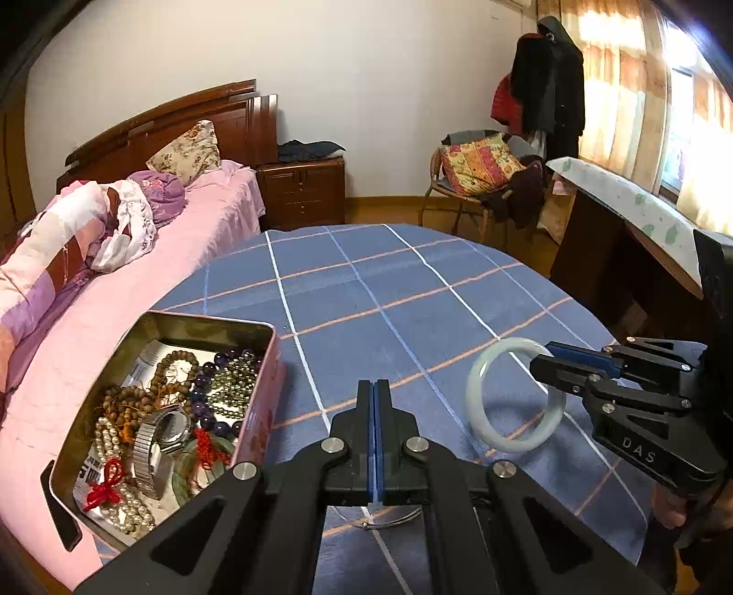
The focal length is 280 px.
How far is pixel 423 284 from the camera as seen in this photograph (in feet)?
1.06

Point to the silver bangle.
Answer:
[389,519]

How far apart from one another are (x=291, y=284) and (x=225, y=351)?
0.373ft

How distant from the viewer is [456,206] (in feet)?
6.53

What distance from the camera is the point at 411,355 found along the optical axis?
0.25m

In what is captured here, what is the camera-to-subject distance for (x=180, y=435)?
0.15m

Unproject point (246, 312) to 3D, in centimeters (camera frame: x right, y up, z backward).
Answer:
(-13.0, 0.4, -28.1)

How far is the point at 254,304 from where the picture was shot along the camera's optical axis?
289mm

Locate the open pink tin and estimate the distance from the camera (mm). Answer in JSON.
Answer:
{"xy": [268, 366], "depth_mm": 185}

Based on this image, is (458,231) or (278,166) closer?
(278,166)

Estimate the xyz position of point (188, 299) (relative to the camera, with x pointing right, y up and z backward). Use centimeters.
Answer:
(-21.7, 2.0, -28.8)

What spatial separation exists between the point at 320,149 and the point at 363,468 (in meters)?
1.87

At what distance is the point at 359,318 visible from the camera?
0.28m

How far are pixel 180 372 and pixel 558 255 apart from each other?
1448 millimetres

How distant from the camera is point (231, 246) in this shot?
0.96 metres

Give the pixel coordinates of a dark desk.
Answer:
(618, 256)

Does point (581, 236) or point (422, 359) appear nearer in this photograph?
point (422, 359)

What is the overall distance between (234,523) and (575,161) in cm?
137.3

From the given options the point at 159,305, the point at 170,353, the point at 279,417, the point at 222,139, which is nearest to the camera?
the point at 279,417

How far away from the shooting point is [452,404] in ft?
0.69
